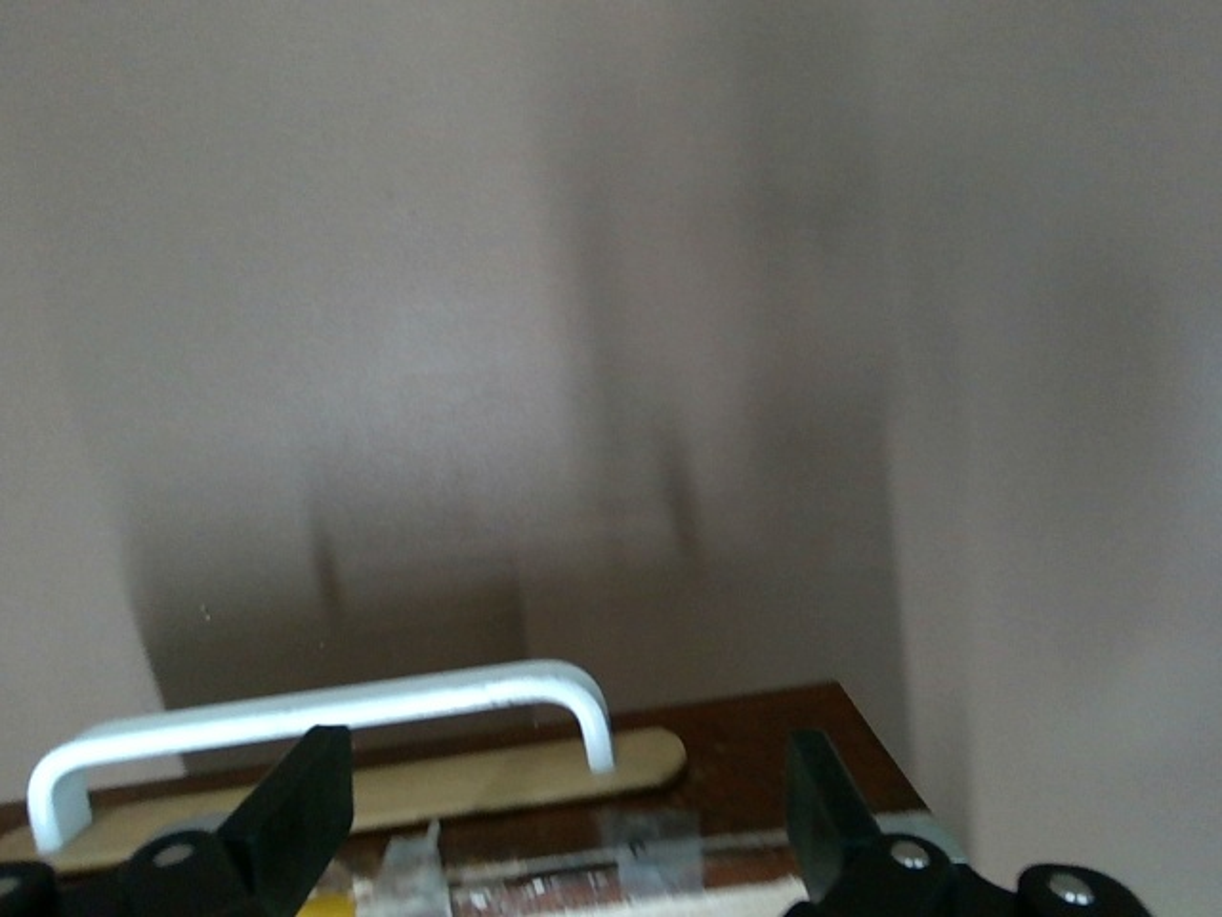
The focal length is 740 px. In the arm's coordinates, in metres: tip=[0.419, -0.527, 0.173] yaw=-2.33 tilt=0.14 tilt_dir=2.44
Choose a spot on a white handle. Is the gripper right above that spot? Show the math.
White handle: at (58, 801)
Where the gripper would land: (590, 511)
Offset right in the picture ~ -0.152 m
Offset up in the picture ~ -0.041 m
Picture right, in the arm's axes = (cos(yaw), sin(yaw)) = (cos(-2.33), sin(-2.33)) = (-0.688, -0.725)
Picture up, in the arm's axes = (-sin(yaw), cos(yaw)) = (0.725, -0.688)
Move = offset right * picture right + offset up * picture up = -0.152 * (-0.688, -0.725) + (-0.041) * (0.725, -0.688) = (0.075, 0.138) m
New position = tip + move = (0.419, -0.527) + (0.075, 0.138) = (0.494, -0.389) m
Length of the move = sqrt(0.075**2 + 0.138**2) = 0.157 m
Lined up (within 0.02 m)? 0.157 >= 0.02, so no
